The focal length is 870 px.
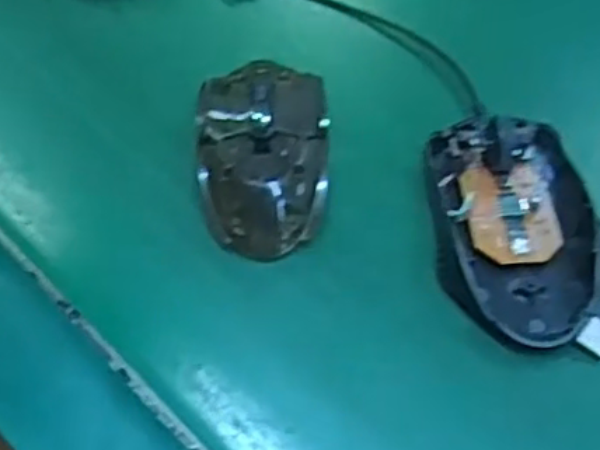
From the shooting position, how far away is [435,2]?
1.826ft

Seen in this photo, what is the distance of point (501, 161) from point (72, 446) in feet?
0.704

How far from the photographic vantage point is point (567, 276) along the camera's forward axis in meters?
0.366

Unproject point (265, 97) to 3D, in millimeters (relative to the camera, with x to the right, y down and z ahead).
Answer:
(-16, -58, 397)

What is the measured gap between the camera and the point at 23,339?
35.9 cm

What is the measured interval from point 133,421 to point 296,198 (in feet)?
0.390

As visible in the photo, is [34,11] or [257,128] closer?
[257,128]

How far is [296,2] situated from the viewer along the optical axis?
479mm

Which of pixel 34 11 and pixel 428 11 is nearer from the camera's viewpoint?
pixel 34 11

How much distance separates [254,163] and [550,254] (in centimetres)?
12.9

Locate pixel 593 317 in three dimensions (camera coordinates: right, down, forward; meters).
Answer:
(0.115, 0.036, 0.351)

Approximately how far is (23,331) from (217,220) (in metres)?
0.096

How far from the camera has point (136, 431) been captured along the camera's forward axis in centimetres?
33.5

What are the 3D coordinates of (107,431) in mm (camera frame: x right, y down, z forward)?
(-76, 81, 337)

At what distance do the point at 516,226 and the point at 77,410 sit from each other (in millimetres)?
198

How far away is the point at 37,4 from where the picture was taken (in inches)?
19.65

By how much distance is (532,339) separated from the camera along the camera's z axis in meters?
0.348

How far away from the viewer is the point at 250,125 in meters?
0.387

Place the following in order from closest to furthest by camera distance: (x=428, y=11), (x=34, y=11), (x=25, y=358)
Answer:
(x=25, y=358) → (x=34, y=11) → (x=428, y=11)

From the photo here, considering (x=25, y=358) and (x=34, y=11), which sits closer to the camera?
(x=25, y=358)

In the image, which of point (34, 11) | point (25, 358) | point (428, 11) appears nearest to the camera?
point (25, 358)

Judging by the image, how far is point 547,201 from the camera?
15.01 inches

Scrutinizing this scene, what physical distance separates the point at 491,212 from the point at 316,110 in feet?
0.299
